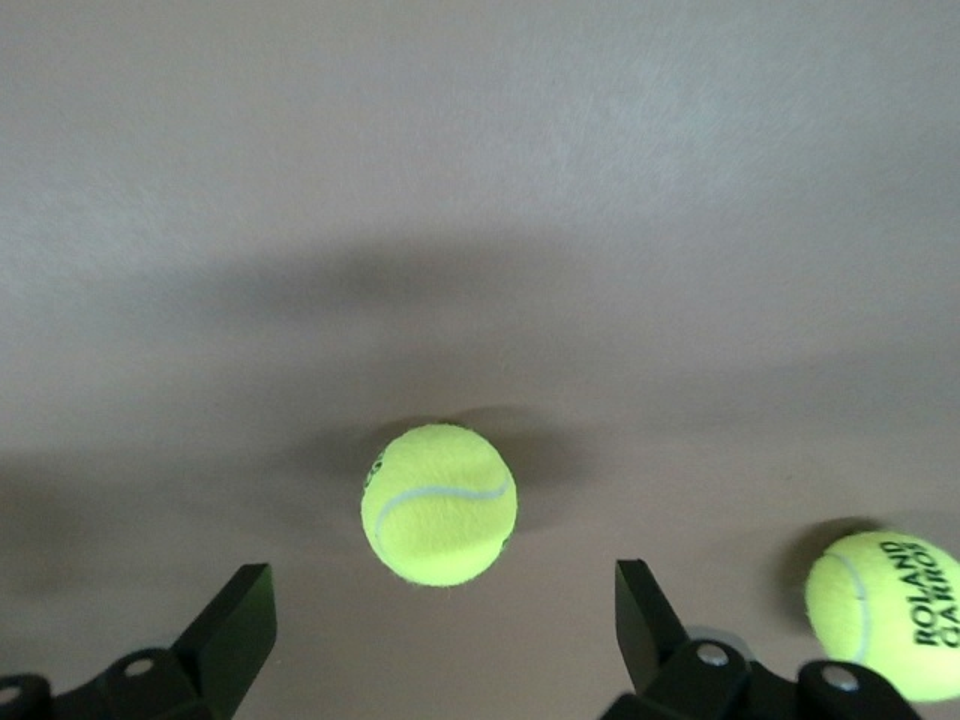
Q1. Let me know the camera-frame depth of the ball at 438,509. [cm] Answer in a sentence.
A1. The ball at 438,509 appears at a camera distance of 22.9 cm.

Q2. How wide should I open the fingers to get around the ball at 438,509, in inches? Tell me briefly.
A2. The ball at 438,509 measures 2.5 in across.

